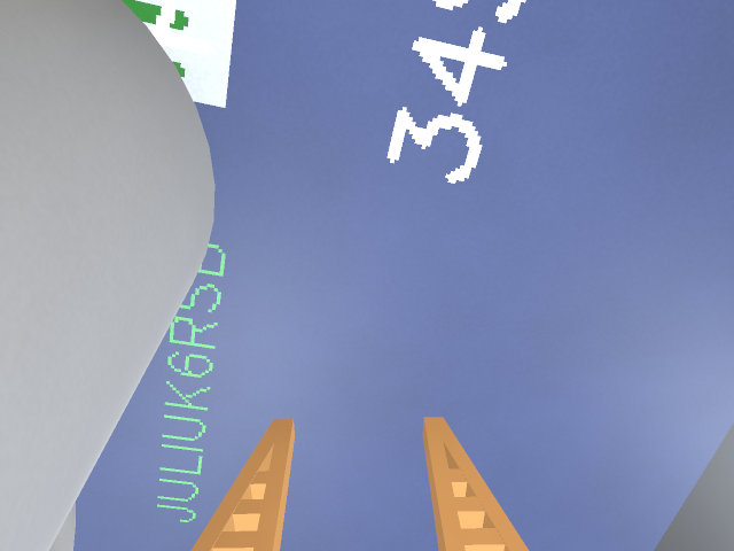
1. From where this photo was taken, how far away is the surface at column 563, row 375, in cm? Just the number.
13.4
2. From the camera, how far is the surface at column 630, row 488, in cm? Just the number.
15.1
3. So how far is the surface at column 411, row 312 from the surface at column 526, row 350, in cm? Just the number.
3.0
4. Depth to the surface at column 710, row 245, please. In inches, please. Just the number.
4.7
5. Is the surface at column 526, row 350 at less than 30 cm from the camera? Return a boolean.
true
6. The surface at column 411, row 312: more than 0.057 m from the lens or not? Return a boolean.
true
